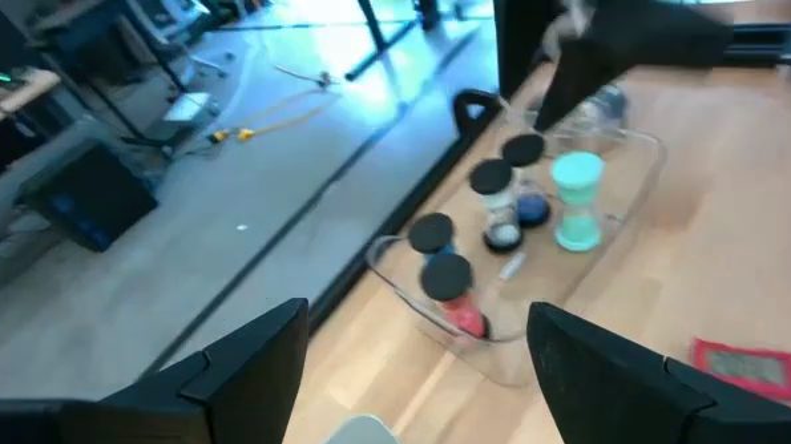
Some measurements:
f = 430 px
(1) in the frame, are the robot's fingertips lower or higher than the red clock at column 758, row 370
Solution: Higher.
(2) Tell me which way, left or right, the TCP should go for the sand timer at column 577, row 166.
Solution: Right.
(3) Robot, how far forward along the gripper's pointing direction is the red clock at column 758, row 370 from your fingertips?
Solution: 17.6 centimeters.
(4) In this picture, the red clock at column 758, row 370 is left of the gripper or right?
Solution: Right.
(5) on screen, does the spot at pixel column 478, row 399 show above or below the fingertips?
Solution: Below.
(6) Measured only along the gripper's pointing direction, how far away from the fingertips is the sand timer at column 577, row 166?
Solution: 30.4 centimeters.
